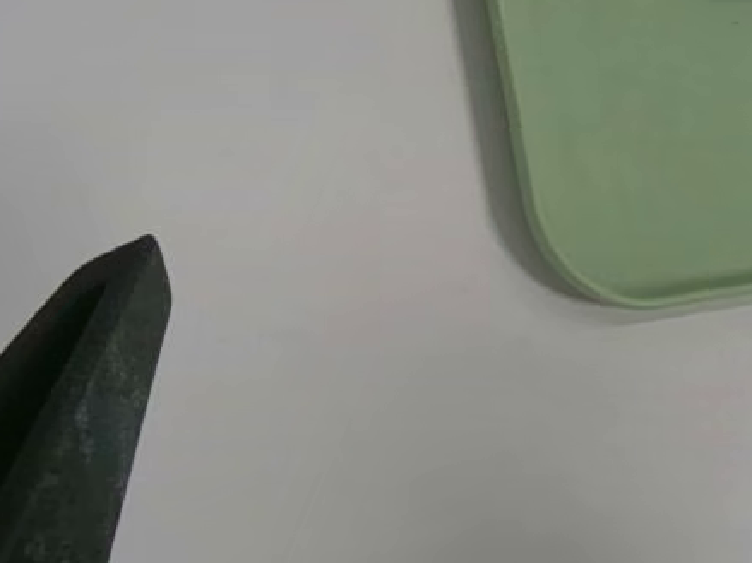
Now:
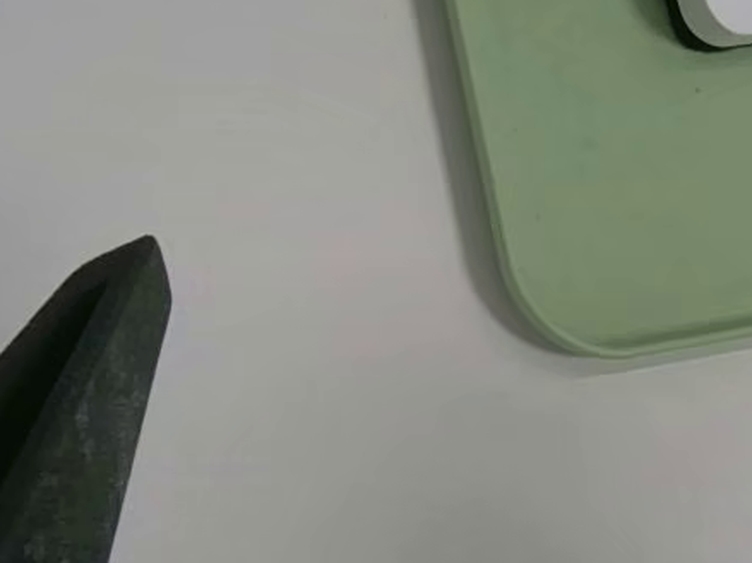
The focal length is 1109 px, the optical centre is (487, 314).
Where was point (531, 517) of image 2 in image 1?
[552, 474]
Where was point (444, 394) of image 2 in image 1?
[464, 346]
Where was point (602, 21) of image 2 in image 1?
out of view
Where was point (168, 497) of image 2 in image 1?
[178, 451]
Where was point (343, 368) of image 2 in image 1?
[360, 318]
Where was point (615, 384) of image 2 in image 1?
[642, 336]
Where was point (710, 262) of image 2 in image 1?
[744, 210]
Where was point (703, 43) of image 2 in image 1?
out of view
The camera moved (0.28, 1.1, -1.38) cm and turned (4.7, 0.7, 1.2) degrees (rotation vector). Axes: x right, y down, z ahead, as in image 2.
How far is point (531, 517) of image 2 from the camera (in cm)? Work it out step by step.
Match in image 1: (552, 474)
Lens distortion: small
Corrected for the turn = (552, 474) rotated by (-4.7, -0.7, -1.2) degrees = (544, 567)
Disparity in y = 567 - 517 = 50 px
Pixels from centre = 567 - 314 = 253 px
Depth = (focal length * move down - pixels from centre * move ahead) / disparity = (1109 * 1.1 - 253 * (-1.38)) / 50 = (1219.9 - (-349.14)) / 50 = 1569.04 / 50 = 31.4 cm
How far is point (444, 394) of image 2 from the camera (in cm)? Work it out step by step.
Match in image 1: (464, 346)
Lens distortion: small
Corrected for the turn = (464, 346) rotated by (-4.7, -0.7, -1.2) degrees = (452, 438)
Disparity in y = 438 - 394 = 44 px
Pixels from centre = 438 - 314 = 124 px
Depth = (focal length * move down - pixels from centre * move ahead) / disparity = (1109 * 1.1 - 124 * (-1.38)) / 44 = (1219.9 - (-171.12)) / 44 = 1391.02 / 44 = 31.6 cm
